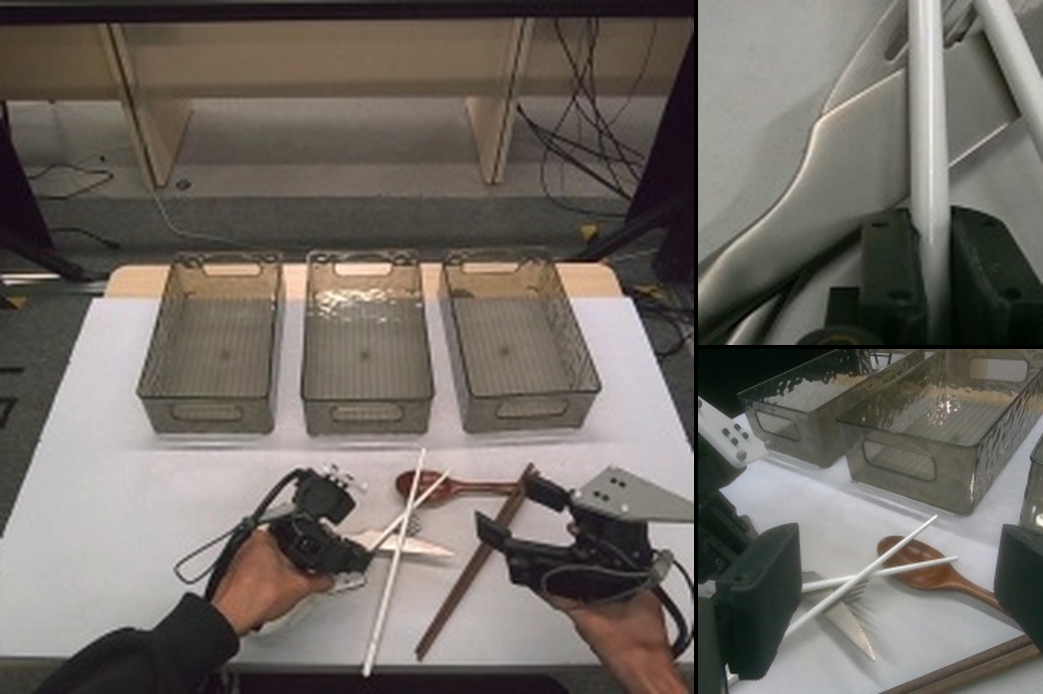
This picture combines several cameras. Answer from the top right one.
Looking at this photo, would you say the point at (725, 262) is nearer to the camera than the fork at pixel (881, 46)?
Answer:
yes
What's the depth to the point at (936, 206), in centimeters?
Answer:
around 9.4 centimeters
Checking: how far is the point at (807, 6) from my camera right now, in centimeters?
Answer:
around 12.2 centimeters
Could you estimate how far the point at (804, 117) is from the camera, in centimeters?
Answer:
around 11.6 centimeters
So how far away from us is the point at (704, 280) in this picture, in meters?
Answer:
around 0.095 meters
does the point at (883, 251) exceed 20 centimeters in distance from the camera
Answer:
no
